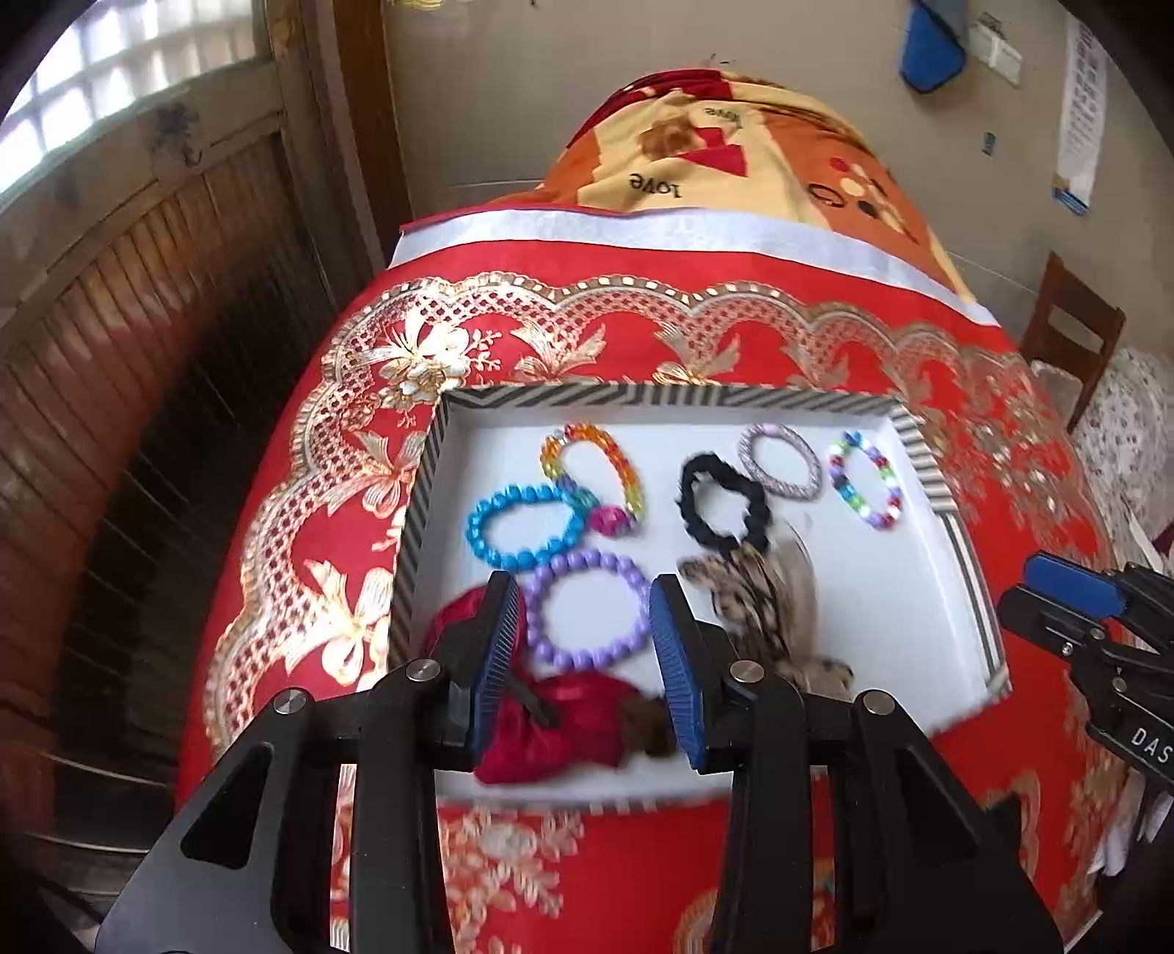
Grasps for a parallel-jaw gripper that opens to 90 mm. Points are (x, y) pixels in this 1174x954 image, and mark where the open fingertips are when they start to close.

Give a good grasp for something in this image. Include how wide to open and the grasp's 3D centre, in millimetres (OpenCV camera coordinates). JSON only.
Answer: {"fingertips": [[621, 770], [624, 826]], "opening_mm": 28, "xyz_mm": [19, 142, 165]}

